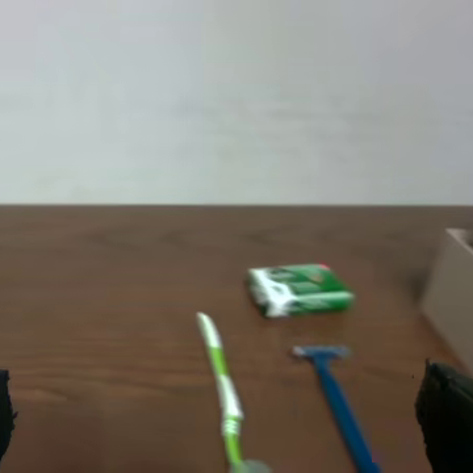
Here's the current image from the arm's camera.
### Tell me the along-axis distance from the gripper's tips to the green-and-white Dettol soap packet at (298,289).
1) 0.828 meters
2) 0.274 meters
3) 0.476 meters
2

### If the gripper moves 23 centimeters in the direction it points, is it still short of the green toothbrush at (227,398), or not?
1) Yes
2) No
2

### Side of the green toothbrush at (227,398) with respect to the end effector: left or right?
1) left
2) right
2

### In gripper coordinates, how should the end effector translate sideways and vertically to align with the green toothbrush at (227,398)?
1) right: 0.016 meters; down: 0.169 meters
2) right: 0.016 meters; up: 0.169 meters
1

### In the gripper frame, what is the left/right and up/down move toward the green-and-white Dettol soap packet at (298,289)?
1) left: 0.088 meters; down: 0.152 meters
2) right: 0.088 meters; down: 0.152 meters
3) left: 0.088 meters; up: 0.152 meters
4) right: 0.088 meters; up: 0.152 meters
2

